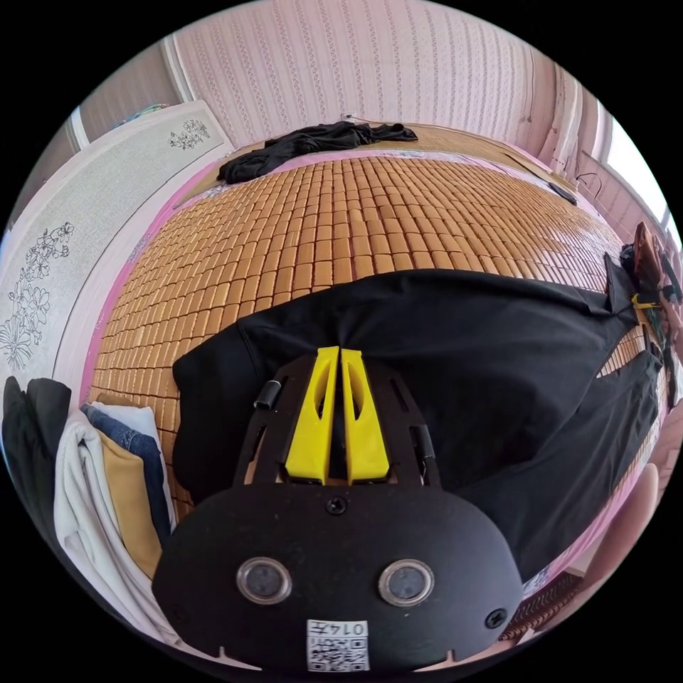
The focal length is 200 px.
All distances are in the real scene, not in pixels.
Say how far pixel 408,189 is from pixel 415,192.
2.0 centimeters
Which one is deeper in the image, pixel 243,328 or pixel 201,247?
Options: pixel 201,247 | pixel 243,328
pixel 201,247
Please estimate how far pixel 457,268 lies from pixel 235,319.
Options: 10.3 centimeters | 20.5 centimeters | 28.9 centimeters | 14.5 centimeters
28.9 centimeters
the depth at pixel 389,218?
Options: 7.9 centimeters | 27.3 centimeters | 14.7 centimeters
27.3 centimeters
In three-dimensional space, how far apart are pixel 243,328 and pixel 201,247?
Options: 44.5 centimeters | 97.6 centimeters | 30.0 centimeters | 65.9 centimeters
30.0 centimeters
Out of pixel 408,189 and pixel 457,268, which is closer in?
Options: pixel 457,268 | pixel 408,189
pixel 457,268
Please tell me the depth of pixel 415,192 as seen from the camera.
Options: 30.8 centimeters | 63.2 centimeters
30.8 centimeters
